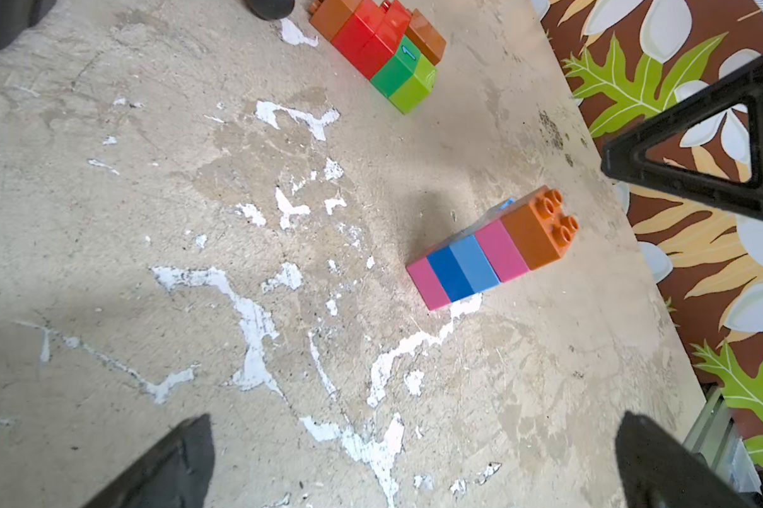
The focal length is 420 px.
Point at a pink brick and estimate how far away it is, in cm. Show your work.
Pixel: (494, 238)
Edge pixels: (486, 226), (516, 277)
Span in the image = sqrt((516 - 486)**2 + (277 - 226)**2) = 59 px
Physical span ~ 3.1 cm
Depth = focal length * physical span / span in the image = 420 * 3.1 / 59 = 22.1 cm
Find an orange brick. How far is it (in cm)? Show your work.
Pixel: (540, 228)
Edge pixels: (526, 200), (560, 257)
Span in the image = sqrt((560 - 526)**2 + (257 - 200)**2) = 66 px
Physical span ~ 3.2 cm
Depth = focal length * physical span / span in the image = 420 * 3.2 / 66 = 20.4 cm
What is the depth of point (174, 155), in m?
0.198
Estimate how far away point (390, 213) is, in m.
0.285
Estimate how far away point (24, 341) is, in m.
0.139
